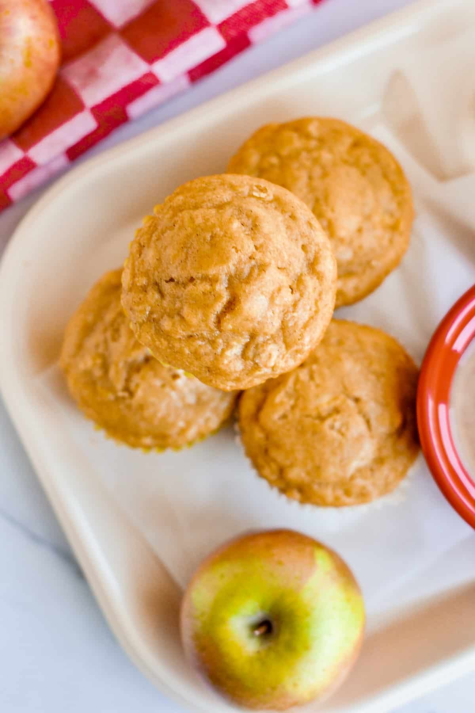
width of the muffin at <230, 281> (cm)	6.8
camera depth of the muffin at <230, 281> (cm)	30.8
